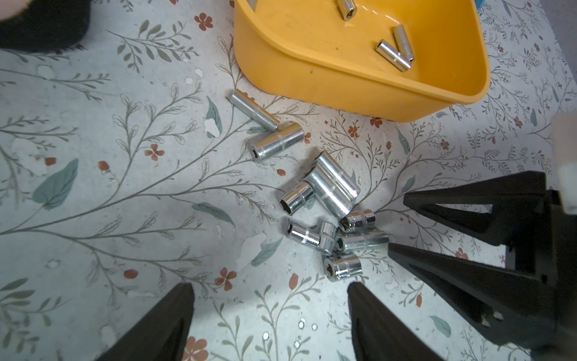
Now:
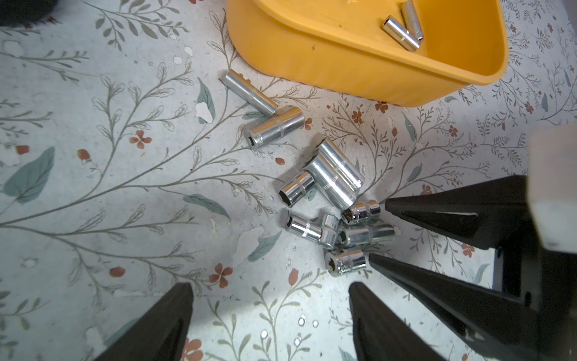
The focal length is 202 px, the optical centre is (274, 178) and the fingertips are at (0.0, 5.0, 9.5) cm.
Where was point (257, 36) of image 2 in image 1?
[261, 60]
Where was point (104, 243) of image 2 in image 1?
[119, 247]
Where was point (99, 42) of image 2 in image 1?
[120, 65]
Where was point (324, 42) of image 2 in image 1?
[320, 67]
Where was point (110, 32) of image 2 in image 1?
[130, 57]
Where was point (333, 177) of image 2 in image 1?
[331, 187]
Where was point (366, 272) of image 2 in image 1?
[363, 278]
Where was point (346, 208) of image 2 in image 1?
[342, 217]
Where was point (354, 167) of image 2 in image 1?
[350, 178]
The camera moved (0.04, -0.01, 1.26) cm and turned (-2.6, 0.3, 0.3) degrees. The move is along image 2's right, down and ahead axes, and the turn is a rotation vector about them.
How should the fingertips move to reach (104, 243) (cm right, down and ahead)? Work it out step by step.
Match in image 1: (119, 247)
Lens distortion: small
Corrected for the turn = (119, 247) rotated by (2.6, -0.3, -0.3) degrees = (120, 238)
Parallax in x = 120 - 104 = 16 px
Pixels from centre = 120 - 274 = -154 px
Depth = (focal length · move right - pixels from centre · move ahead) / parallax = (202 · 0.04 - (-154) · 1.26) / 16 = (8.08 - (-194.04)) / 16 = 202.12 / 16 = 12.6 cm
Right of the camera ≈ -10.6 cm
Down from the camera ≈ 3.8 cm
From the fingertips = (right, down, depth) - fingertips = (-10.6, 3.8, 12.6) - (0.0, 5.0, 9.5) = (-10.6, -1.2, 3.1) cm
Between the fingers? no
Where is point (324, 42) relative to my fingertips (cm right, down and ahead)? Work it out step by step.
Match in image 1: (320, 67)
Lens distortion: small, but non-square pixels can throw off triangulation
Estimated depth ≈ 12.4 cm
Right of the camera ≈ 3.1 cm
Down from the camera ≈ -7.8 cm
From the fingertips = (right, down, depth) - fingertips = (3.1, -7.8, 12.4) - (0.0, 5.0, 9.5) = (3.1, -12.8, 2.9) cm
Between the fingers? no
